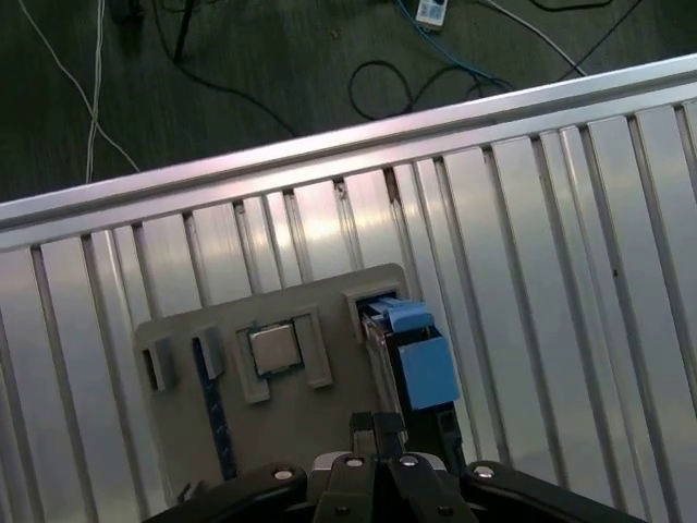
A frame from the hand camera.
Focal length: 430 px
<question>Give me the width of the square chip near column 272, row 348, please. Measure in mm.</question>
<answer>roughly 32 millimetres</answer>
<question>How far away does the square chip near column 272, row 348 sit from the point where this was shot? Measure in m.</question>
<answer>The camera is 0.314 metres from the square chip near column 272, row 348.</answer>
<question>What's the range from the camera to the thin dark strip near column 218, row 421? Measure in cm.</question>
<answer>30.6 centimetres from the camera.</answer>
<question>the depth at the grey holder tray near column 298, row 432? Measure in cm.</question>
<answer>That's 32.1 centimetres.</answer>
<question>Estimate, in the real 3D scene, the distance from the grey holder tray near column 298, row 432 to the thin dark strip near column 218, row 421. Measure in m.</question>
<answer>Straight line: 0.059 metres.</answer>
